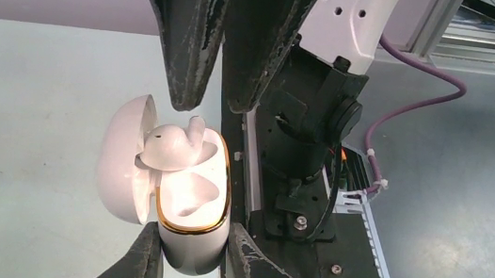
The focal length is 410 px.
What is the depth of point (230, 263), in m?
0.12
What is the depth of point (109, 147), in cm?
11.6
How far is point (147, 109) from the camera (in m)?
0.13
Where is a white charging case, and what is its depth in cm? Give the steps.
Pixel: (189, 190)
Edge pixels: (101, 148), (228, 218)
Span in pixels = √((228 - 101)² + (218 - 148)²) = 145 px
Physical span ≈ 4.2 cm
Distance = focal length × physical span / span in pixels = 410 × 4.2 / 145 = 11.9 cm
